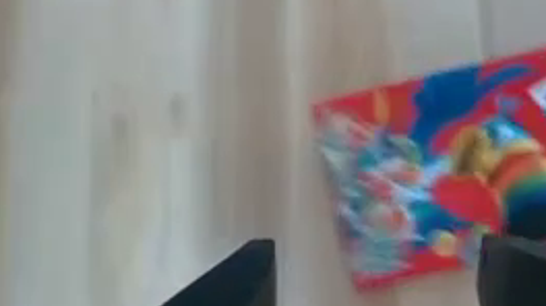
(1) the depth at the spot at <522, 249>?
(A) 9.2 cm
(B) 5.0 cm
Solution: A
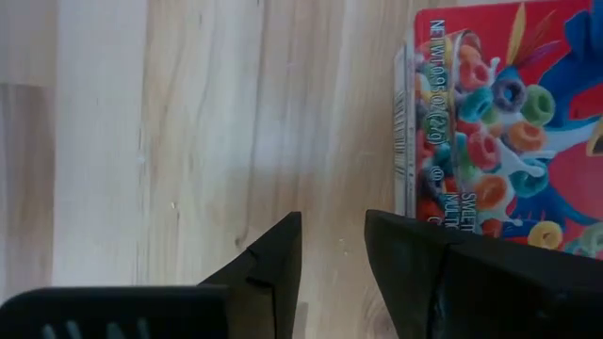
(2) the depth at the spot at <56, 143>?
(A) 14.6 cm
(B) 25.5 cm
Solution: A
